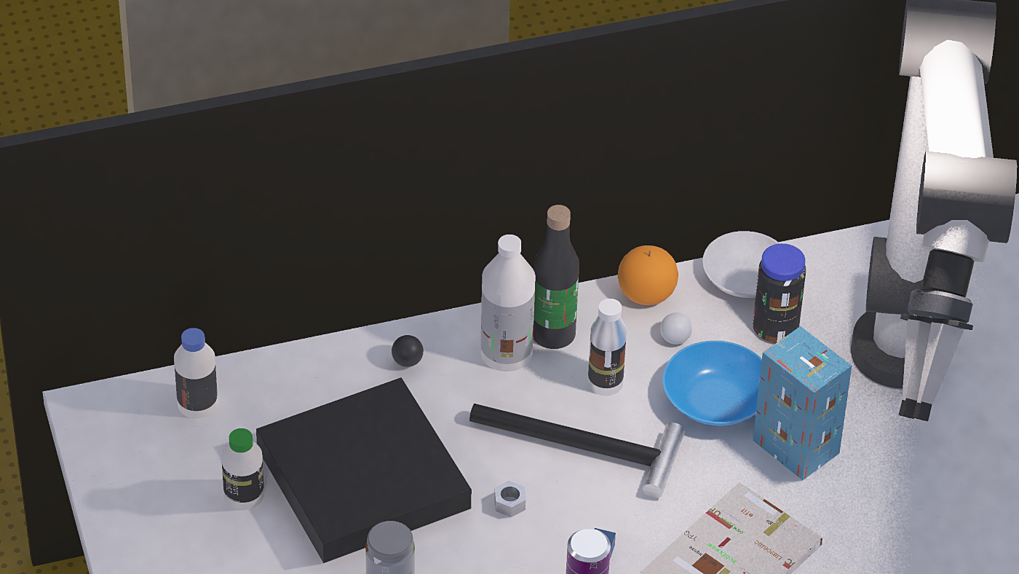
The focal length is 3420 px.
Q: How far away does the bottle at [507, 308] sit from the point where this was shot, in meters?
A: 4.48
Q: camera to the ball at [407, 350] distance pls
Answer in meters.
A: 4.54
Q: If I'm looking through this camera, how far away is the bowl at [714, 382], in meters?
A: 4.56
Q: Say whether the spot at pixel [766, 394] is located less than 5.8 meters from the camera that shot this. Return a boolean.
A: true
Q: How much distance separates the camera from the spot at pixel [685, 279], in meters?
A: 4.69
